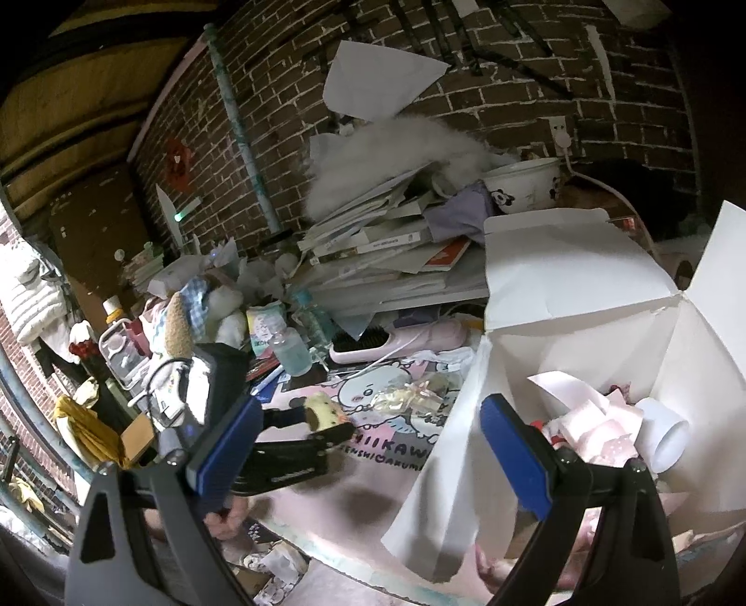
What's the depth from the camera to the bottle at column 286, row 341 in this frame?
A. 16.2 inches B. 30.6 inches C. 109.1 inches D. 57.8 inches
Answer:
A. 16.2 inches
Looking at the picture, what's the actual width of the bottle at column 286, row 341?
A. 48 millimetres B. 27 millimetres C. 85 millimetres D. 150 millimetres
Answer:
A. 48 millimetres
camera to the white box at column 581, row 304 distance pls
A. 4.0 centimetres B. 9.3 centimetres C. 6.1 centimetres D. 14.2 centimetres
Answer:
D. 14.2 centimetres
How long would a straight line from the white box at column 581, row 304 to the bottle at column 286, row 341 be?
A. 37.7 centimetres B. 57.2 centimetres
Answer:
A. 37.7 centimetres
